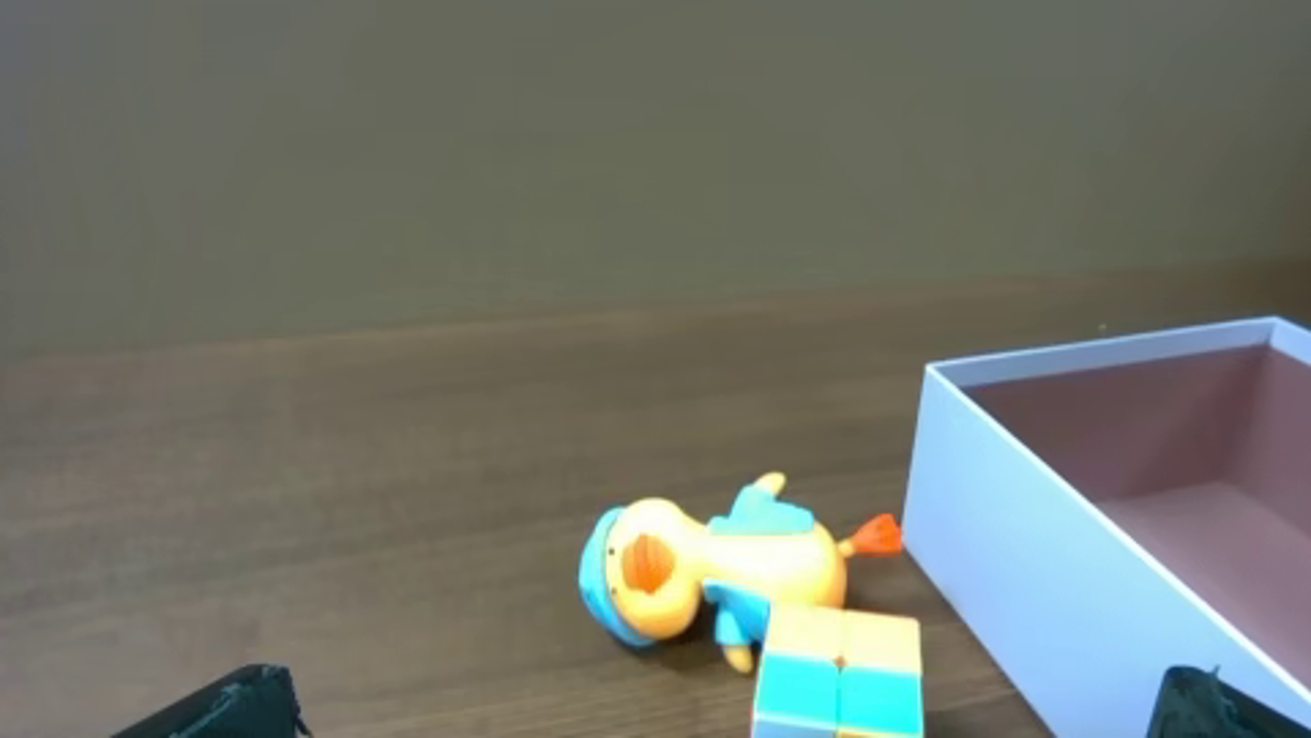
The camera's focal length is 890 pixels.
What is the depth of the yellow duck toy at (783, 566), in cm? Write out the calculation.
Actual span ≈ 12.2 cm
Endpoints: (589, 607), (900, 543)
Span in the image = √((900 - 589)² + (607 - 543)²) = 318 px
Distance from the camera = focal length × actual span / span in the image = 890 × 12.2 / 318 = 34.1 cm
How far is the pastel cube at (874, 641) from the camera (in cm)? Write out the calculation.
Actual span ≈ 2.3 cm
Endpoints: (845, 638), (918, 646)
Span in the image = √((918 - 845)² + (646 - 638)²) = 73 px
Distance from the camera = focal length × actual span / span in the image = 890 × 2.3 / 73 = 28.0 cm
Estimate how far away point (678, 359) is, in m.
0.57
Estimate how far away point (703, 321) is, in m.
0.62
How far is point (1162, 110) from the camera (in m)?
0.67
